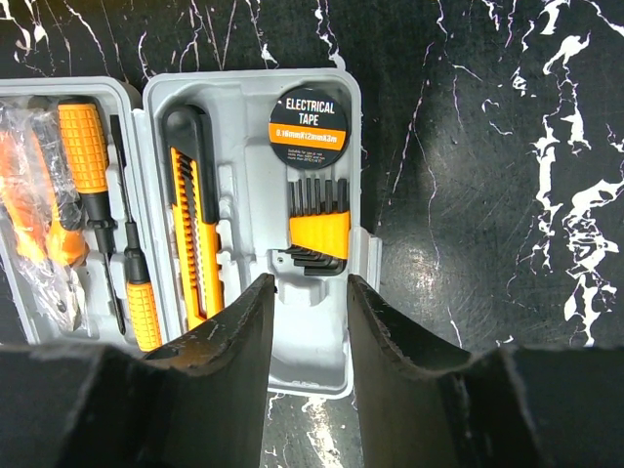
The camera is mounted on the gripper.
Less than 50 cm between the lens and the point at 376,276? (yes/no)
Yes
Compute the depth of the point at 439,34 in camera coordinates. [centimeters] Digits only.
19.5
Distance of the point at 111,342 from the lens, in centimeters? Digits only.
29.7
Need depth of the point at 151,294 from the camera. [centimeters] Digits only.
25.8
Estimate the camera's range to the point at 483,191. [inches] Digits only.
8.5
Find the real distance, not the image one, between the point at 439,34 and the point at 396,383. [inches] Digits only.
7.5
